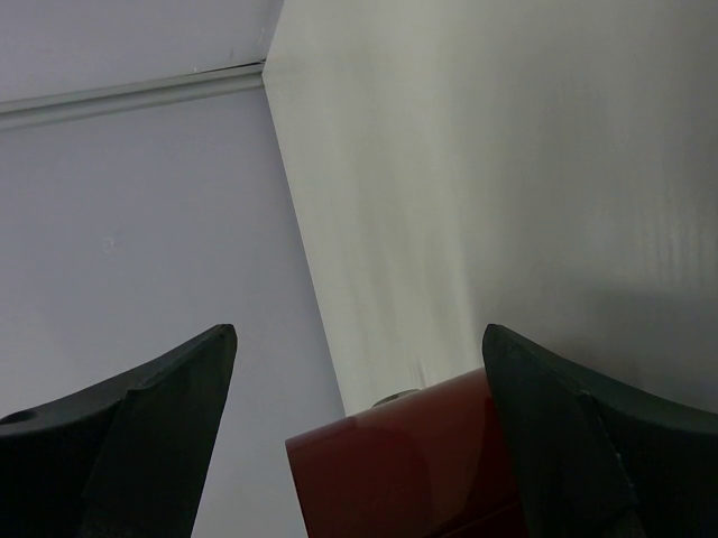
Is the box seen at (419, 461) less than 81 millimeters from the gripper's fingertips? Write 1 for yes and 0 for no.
1

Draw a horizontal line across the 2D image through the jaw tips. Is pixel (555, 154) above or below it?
above

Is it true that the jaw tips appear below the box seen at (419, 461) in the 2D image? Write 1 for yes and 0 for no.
0

